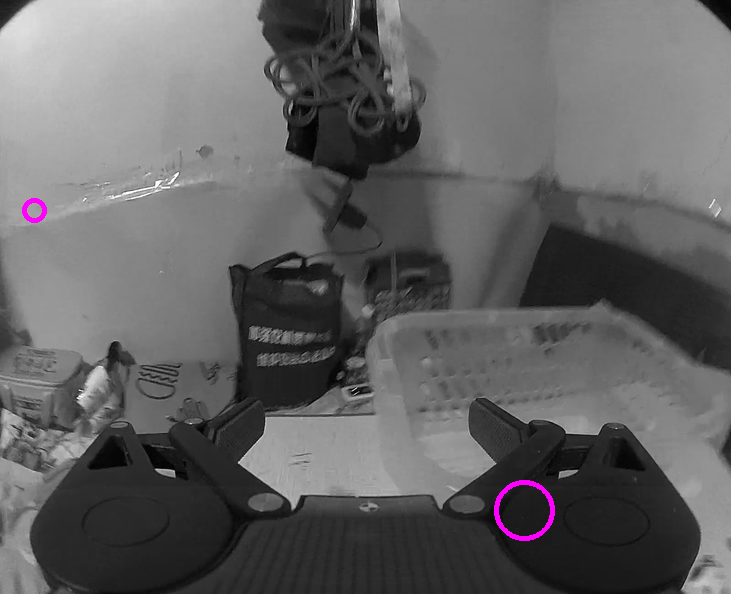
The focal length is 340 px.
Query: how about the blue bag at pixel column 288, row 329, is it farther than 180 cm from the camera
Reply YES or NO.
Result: NO
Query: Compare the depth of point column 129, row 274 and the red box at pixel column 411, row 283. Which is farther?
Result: the red box at pixel column 411, row 283
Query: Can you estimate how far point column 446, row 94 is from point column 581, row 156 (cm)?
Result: 56.1 cm
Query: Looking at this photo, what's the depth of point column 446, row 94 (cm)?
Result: 79.9 cm
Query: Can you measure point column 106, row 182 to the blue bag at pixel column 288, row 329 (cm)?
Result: 56.5 cm
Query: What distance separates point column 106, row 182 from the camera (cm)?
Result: 55.0 cm
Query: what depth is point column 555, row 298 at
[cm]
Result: 107.0 cm
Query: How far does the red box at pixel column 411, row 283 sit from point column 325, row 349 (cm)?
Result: 32.4 cm
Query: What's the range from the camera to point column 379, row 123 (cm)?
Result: 52.8 cm
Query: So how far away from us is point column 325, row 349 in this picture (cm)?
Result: 79.6 cm
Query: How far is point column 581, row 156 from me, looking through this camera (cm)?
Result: 93.2 cm
